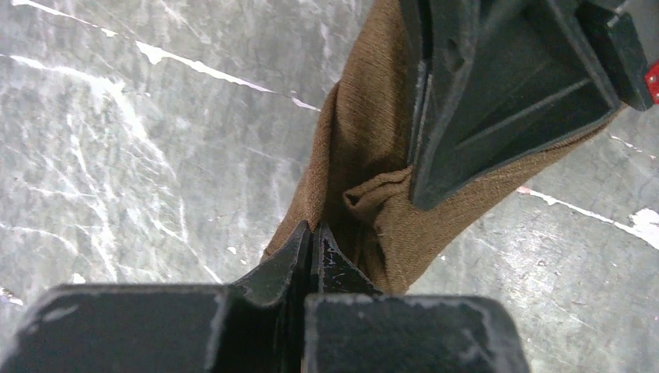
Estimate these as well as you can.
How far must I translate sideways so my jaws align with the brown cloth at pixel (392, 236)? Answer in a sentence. The TCP must translate sideways to align with the brown cloth at pixel (392, 236), by 1.4 inches right.
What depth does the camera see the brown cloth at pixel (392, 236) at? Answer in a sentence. The picture puts the brown cloth at pixel (392, 236) at a depth of 6.2 inches.
